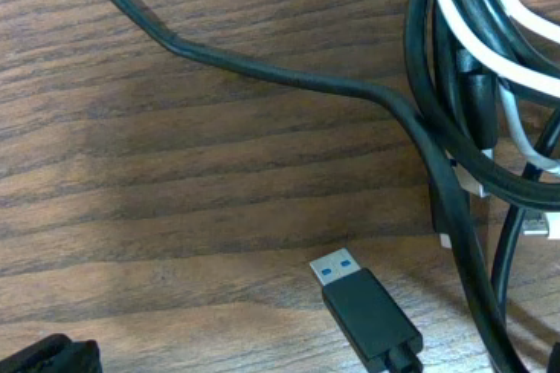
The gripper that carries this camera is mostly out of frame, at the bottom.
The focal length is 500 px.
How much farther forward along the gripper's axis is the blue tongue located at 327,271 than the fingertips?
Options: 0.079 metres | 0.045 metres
0.045 metres
